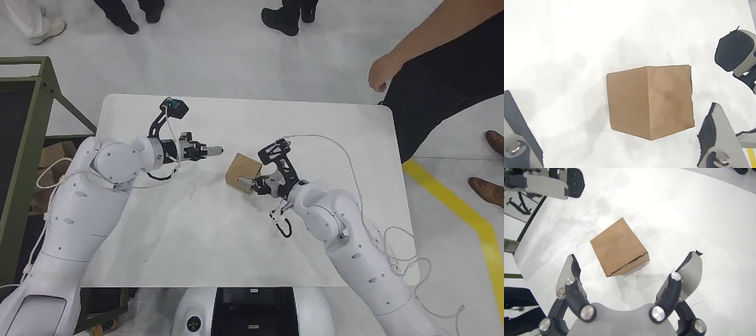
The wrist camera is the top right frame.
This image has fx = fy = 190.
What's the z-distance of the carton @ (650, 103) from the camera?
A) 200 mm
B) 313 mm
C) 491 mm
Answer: A
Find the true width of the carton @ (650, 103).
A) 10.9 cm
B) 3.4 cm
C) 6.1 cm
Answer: A
